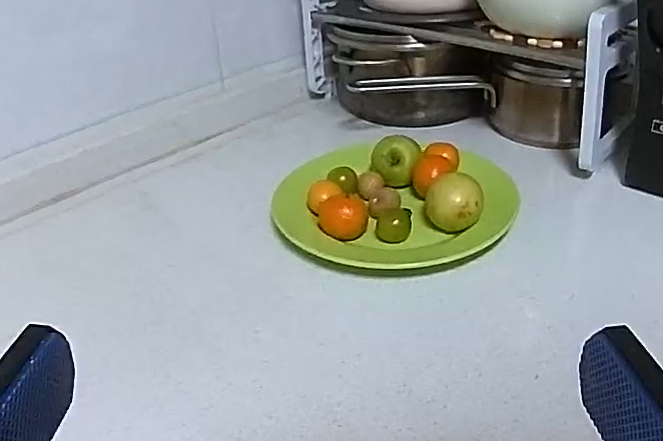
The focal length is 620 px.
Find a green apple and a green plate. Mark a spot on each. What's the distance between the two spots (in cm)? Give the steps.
Green apple: pixel (453, 204), depth ~ 48.8 cm
Green plate: pixel (431, 250), depth ~ 47.2 cm
Difference across the image ~ 4.0 cm
Depth difference = 48.8 - 47.2 = 1.6 cm
Total distance = sqrt(difference across the image**2 + depth difference**2) = sqrt(4.0**2 + 1.6**2) = 4.3 cm
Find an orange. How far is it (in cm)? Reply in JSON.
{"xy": [342, 218], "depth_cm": 49.9}
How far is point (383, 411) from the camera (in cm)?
34.5
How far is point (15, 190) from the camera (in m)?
0.580
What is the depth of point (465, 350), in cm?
38.5
